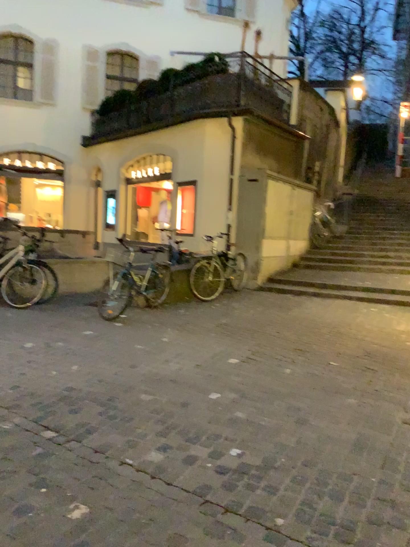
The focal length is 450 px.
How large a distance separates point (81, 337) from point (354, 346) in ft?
9.57

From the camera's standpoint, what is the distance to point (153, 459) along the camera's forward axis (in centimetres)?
256

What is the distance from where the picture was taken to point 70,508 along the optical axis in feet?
6.88

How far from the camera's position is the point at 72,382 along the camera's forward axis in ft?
11.9

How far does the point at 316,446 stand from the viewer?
276 centimetres

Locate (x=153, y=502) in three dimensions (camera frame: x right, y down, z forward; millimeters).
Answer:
(-244, 1134, 2186)

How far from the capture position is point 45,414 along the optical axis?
3062mm

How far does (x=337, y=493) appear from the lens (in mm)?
2311

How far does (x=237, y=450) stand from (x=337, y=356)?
2.12m

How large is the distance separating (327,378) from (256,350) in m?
0.90

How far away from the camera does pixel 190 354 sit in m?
4.43

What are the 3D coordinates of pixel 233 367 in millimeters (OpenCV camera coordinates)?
(260, 909, 4109)

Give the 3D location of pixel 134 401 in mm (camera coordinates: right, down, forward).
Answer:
(-512, 986, 3322)

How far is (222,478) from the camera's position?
7.87ft

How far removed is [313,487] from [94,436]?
134cm

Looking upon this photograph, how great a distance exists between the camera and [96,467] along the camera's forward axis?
245 centimetres
